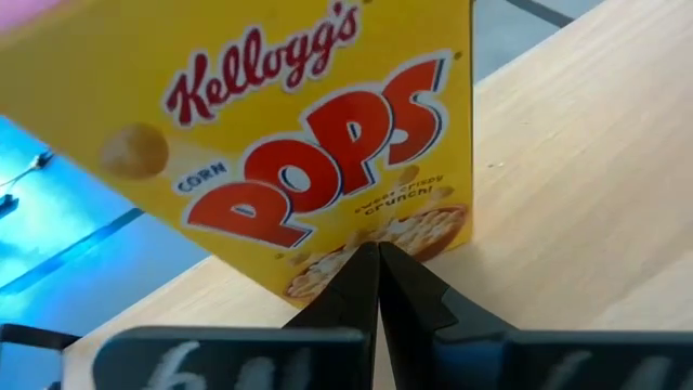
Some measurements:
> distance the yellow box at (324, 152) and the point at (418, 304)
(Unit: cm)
3.7
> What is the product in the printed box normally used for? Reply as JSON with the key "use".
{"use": "eating as a breakfast cereal"}
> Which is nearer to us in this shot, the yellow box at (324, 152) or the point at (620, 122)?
yellow box at (324, 152)
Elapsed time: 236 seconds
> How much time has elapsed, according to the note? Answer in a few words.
236 seconds
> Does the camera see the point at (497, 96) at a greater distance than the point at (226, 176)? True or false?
True
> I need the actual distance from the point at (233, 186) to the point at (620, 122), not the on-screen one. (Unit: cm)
15.1
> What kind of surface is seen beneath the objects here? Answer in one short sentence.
It is a light-coloured wooden surface.
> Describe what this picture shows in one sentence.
A yellow box of Kellogg's Corn Pops appears tilted in view on a light wooden surface, with the dark jaws of a gripper in front of it.
